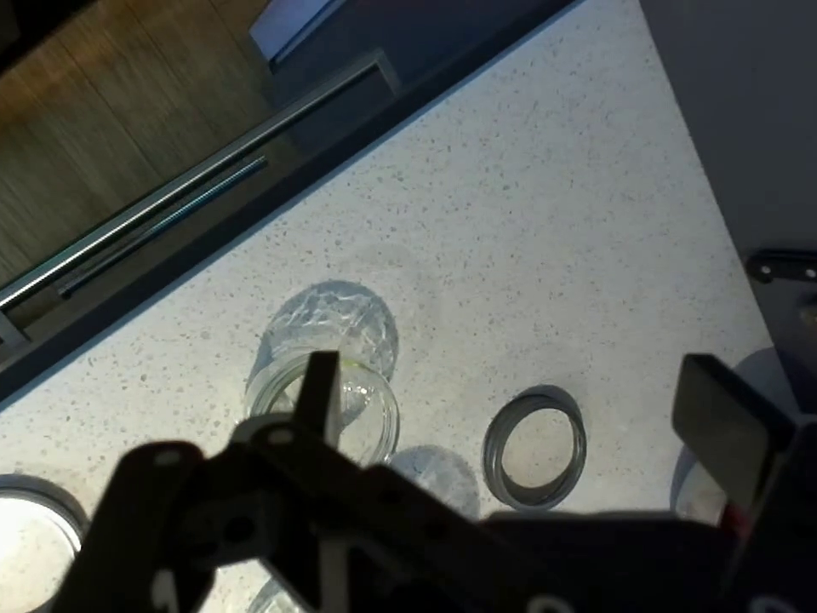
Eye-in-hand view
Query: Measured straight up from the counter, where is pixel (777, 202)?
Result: 2.1 inches
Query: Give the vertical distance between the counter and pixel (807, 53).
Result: 4.2 inches
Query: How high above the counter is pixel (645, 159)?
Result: 0.0 inches
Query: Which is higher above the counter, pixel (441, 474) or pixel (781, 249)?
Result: pixel (781, 249)
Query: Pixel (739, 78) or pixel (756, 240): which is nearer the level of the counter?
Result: pixel (756, 240)
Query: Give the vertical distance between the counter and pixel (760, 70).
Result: 2.9 inches
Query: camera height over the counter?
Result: 14.5 inches
